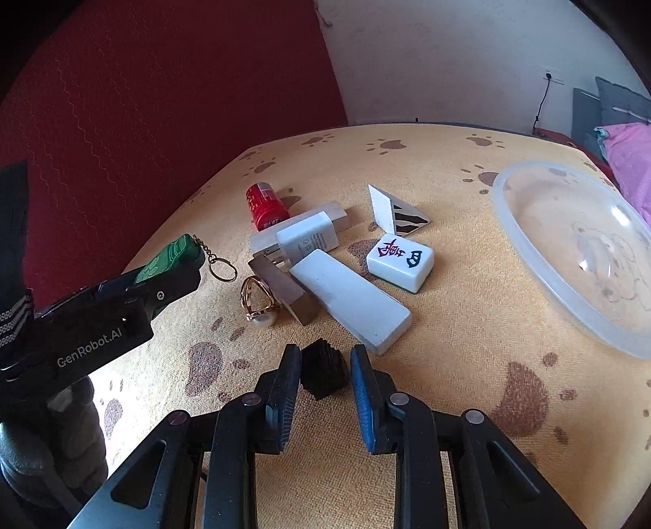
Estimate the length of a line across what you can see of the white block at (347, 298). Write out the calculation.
Actual span ~ 3.1 cm
Edges: (332, 316), (366, 279)
Apparent span = sqrt((366 - 332)**2 + (316 - 279)**2) = 50 px
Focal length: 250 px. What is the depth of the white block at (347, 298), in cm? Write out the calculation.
Depth = focal length * actual span / apparent span = 250 * 3.1 / 50 = 15.5 cm
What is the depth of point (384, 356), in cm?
13.7
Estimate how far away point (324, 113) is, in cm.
103.3
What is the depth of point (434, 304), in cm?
14.8
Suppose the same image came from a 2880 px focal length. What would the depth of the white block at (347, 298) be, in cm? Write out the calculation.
Depth = focal length * actual span / apparent span = 2880 * 3.1 / 50 = 178.6 cm
